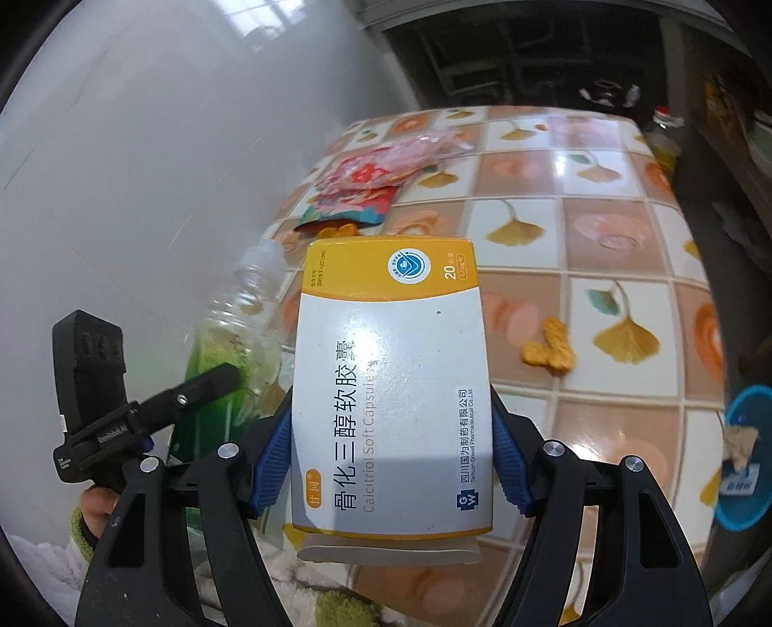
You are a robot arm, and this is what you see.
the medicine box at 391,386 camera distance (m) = 0.104
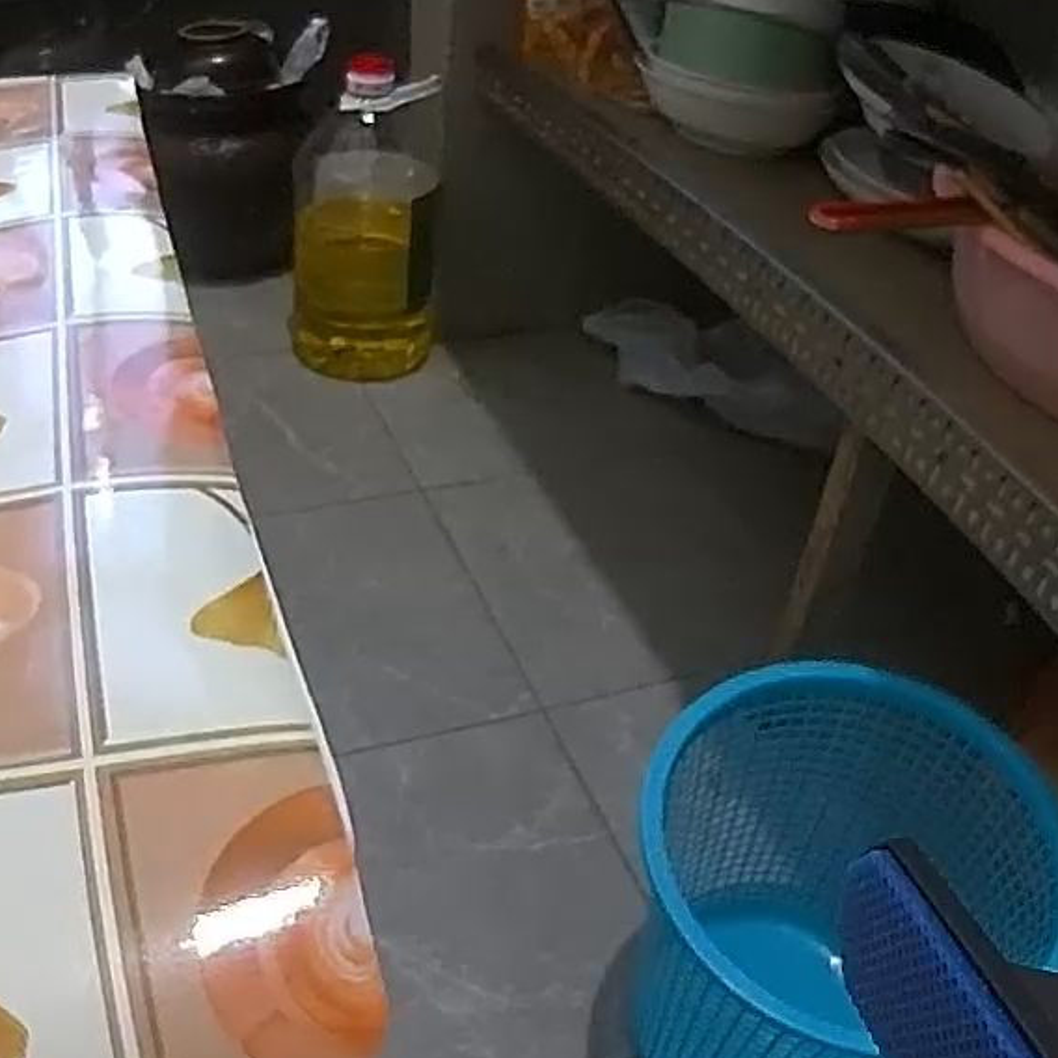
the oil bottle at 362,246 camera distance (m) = 1.198
